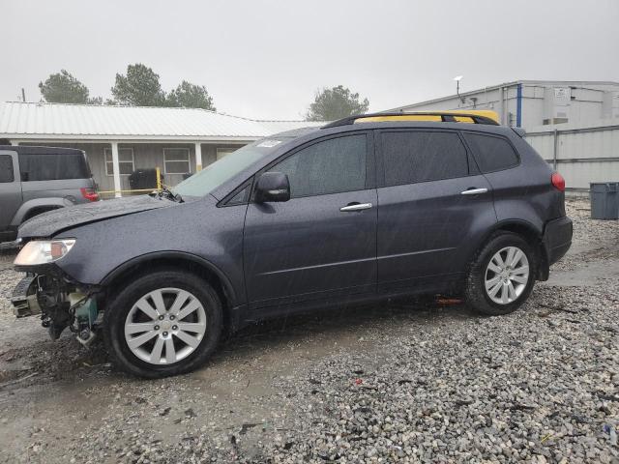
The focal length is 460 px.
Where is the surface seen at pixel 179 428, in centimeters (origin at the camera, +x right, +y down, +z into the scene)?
(-73, 110, 258)

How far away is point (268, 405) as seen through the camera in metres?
2.79

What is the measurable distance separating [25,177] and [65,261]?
587cm

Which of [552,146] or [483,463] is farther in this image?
[552,146]

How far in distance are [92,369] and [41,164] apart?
19.1ft

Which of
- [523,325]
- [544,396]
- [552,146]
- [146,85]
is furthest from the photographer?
[146,85]

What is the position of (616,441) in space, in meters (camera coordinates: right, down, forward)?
(1.55, 1.06, 2.33)

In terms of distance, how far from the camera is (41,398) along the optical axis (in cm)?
298

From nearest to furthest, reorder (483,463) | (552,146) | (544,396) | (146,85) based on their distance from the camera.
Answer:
(483,463) → (544,396) → (552,146) → (146,85)

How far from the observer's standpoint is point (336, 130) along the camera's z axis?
12.4 ft

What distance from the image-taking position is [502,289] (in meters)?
4.20

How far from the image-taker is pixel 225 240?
3.26m

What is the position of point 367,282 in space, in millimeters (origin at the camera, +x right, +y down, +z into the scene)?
(463, 409, 3713)

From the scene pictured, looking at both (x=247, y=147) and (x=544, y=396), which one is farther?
(x=247, y=147)

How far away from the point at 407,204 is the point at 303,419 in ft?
6.35

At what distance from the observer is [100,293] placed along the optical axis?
306 centimetres

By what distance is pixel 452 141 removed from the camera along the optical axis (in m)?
4.14

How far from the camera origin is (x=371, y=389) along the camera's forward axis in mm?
2939

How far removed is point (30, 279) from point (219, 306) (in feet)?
4.56

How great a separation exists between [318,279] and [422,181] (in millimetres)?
1258

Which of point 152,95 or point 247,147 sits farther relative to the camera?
point 152,95

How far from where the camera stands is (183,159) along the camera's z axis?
64.1 feet

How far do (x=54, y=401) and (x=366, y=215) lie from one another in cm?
250
